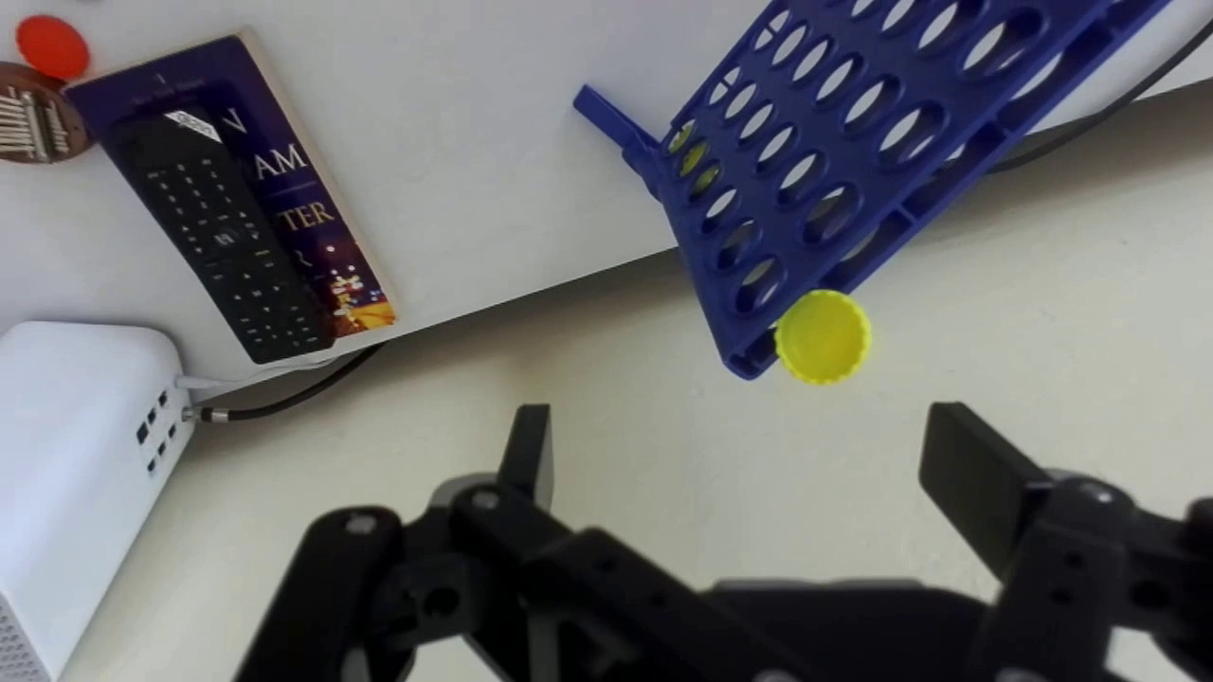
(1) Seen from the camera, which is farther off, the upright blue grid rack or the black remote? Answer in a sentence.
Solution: From the camera's viewpoint, the farther of the upright blue grid rack and the black remote is the black remote.
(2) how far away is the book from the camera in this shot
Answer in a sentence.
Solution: The depth of the book is 40.3 cm.
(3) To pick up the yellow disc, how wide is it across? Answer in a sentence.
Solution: The yellow disc measures 3.1 cm across.
